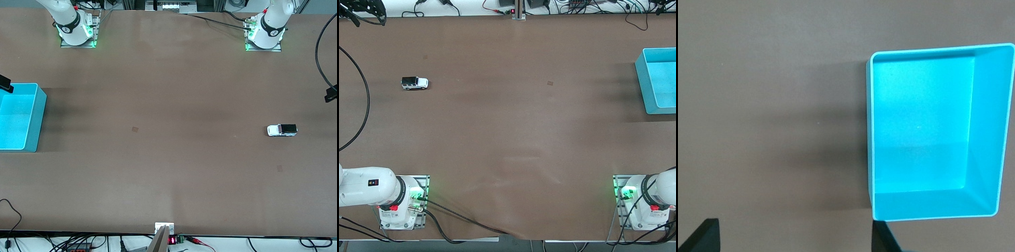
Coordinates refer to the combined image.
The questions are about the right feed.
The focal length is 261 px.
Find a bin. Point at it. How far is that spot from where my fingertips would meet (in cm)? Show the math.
Where the fingertips would meet: pixel (798, 226), depth: about 16.4 cm
Bin: pixel (921, 131), depth: about 56.2 cm
Forward = object depth - fingertip depth = 56.2 - 16.4 = 39.8 cm
Right of the fingertips: about 24.1 cm
Down from the fingertips: about -6.1 cm
Distance = sqrt(forward^2 + right^2 + down^2) = sqrt(39.8^2 + 24.1^2 + (-6.1)^2) = 46.9 cm
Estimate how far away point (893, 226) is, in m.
0.619
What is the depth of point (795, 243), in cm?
63.7
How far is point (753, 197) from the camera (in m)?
0.609
